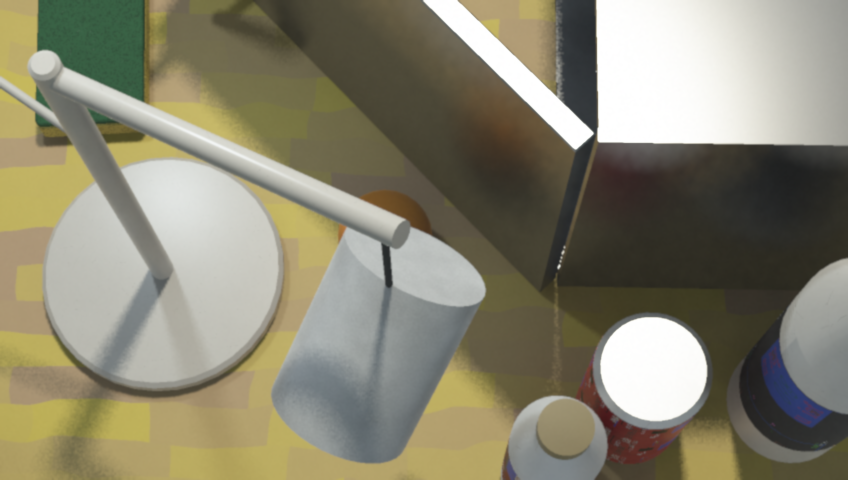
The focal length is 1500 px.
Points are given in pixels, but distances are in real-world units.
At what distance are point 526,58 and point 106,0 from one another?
28.5cm

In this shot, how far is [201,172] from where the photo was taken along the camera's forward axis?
3.200ft

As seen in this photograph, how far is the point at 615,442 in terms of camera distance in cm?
87.4

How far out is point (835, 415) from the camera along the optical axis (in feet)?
2.606

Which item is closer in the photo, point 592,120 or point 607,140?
point 607,140

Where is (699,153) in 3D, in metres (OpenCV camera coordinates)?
(0.136, -0.043, 0.739)

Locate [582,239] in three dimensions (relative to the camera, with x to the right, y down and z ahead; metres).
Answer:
(0.092, 0.000, 0.872)

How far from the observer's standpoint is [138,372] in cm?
93.4

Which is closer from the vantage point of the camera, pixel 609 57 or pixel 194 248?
pixel 609 57

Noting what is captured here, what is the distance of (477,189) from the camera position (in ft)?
2.982

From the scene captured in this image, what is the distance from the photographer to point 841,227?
33.19 inches

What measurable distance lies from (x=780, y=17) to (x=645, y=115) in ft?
0.287

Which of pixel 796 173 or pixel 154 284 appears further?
pixel 154 284

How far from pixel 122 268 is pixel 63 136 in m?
0.109

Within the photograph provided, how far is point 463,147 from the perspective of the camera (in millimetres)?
871

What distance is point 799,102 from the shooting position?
0.733 meters

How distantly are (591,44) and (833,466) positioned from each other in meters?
0.317
